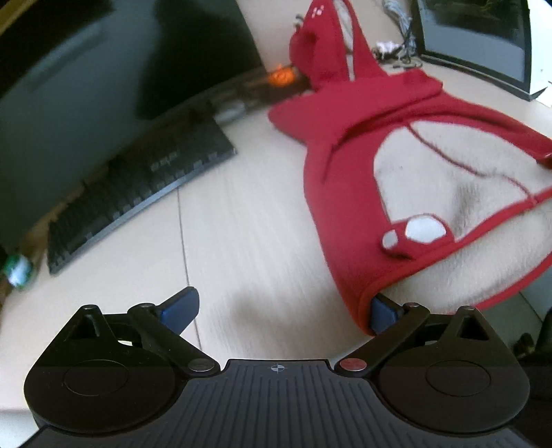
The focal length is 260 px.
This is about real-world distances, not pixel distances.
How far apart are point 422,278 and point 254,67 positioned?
0.437 metres

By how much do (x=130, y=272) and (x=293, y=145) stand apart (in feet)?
0.969

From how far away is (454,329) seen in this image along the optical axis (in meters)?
0.067

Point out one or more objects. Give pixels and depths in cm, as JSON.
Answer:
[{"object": "black keyboard", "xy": [137, 186], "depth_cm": 39.5}, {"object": "dark monitor", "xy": [114, 69], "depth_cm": 31.6}]

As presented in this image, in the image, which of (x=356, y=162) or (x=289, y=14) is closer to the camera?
(x=356, y=162)

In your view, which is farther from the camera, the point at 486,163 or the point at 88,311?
the point at 486,163

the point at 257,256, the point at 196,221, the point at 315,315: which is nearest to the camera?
the point at 315,315

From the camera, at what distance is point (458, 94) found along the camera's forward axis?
0.368m

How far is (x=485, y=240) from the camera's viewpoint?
175 mm

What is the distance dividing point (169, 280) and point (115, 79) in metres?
0.365

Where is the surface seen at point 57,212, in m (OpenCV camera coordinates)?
(-0.489, -0.042, 0.422)

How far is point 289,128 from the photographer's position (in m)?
0.362

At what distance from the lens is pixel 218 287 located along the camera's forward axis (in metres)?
0.252

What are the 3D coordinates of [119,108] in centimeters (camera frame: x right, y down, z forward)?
(-28.2, -22.2, 36.2)

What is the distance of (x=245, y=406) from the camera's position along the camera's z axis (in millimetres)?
47

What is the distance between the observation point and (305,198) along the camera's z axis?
280mm

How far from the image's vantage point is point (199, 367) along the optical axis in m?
0.060

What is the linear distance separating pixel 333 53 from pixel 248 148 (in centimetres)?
24.4
